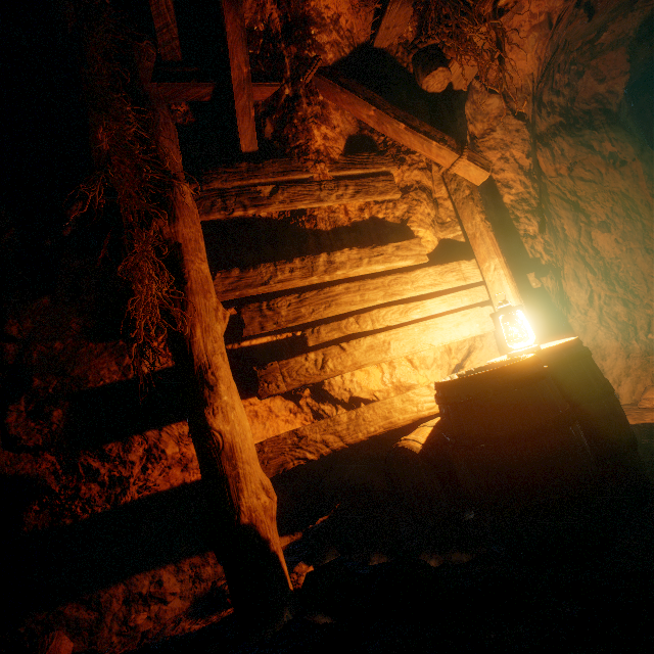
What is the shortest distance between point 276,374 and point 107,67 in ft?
7.79

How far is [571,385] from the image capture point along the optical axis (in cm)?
200

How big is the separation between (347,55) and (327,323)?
2.44m

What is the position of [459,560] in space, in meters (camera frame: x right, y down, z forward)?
(0.79, 1.40, 1.96)

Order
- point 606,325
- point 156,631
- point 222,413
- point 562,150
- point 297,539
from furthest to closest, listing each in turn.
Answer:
point 562,150
point 606,325
point 297,539
point 156,631
point 222,413

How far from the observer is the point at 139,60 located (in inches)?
98.1

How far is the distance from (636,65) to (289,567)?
7.71 m

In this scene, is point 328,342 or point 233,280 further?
point 328,342

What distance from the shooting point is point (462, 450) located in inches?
72.1

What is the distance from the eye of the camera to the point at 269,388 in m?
2.44

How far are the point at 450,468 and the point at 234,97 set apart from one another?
10.7 ft

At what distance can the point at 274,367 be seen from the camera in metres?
2.48

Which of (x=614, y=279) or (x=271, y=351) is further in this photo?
(x=614, y=279)

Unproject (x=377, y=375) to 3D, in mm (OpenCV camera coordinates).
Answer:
(482, 462, 3115)

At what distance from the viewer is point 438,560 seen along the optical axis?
2.00m

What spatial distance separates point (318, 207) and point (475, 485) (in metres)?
2.51

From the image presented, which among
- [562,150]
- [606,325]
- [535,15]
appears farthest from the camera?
[562,150]

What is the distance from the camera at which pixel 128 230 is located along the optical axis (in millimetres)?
2008

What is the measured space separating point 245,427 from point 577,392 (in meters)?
2.07

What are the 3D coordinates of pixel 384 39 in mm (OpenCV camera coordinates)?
(538, -2682, 3049)

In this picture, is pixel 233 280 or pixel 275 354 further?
pixel 275 354

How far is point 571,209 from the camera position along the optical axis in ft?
14.1

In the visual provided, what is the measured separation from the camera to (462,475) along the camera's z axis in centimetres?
188
